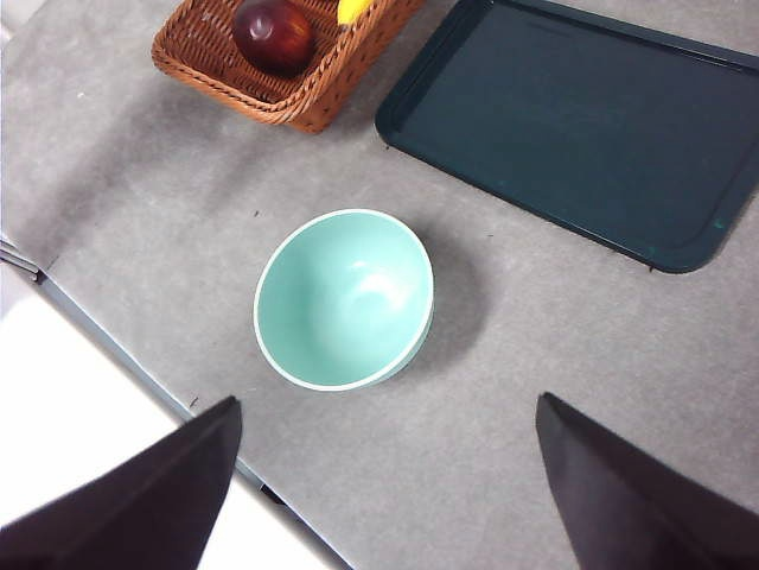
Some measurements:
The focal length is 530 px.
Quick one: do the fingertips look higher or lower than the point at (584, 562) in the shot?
higher

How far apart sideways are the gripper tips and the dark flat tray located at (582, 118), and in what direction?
right: 13.8 centimeters

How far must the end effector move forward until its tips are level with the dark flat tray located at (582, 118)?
~29.6 centimeters

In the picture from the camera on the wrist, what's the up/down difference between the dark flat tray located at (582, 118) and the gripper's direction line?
up: 4.3 centimeters

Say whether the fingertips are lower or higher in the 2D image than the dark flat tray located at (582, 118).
lower

